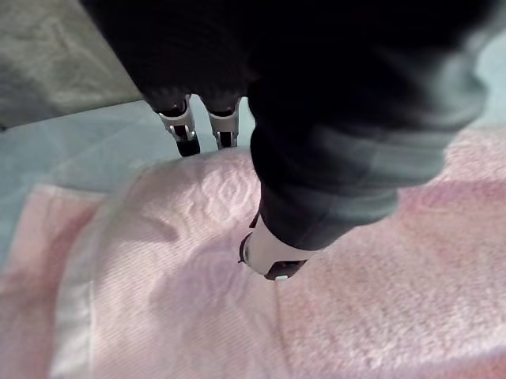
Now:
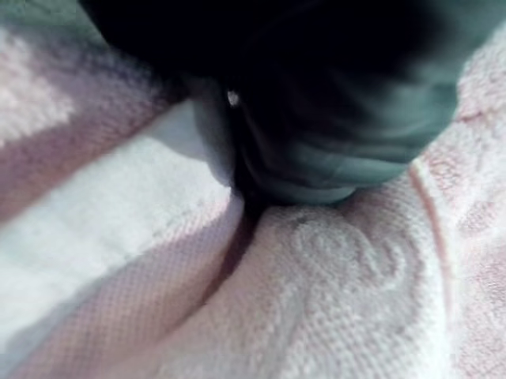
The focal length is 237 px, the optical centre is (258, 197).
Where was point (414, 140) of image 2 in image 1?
moved
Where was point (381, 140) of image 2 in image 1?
moved
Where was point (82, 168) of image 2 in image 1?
out of view
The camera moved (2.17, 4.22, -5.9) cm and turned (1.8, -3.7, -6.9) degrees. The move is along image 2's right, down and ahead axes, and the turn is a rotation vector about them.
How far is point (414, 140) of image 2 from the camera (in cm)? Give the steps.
Match in image 1: it moved, so can't triangulate
Depth ~ 6.3 cm
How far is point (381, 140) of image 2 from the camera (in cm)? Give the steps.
Match in image 1: it moved, so can't triangulate
Depth ~ 6.2 cm
